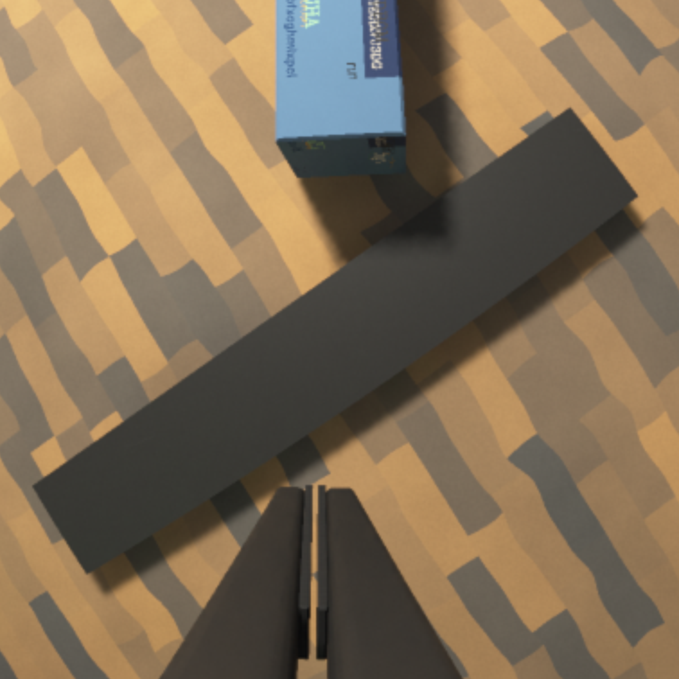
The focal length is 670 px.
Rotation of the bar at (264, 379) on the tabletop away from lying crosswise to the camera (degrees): 35
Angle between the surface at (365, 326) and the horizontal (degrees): 0
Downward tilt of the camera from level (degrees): 84
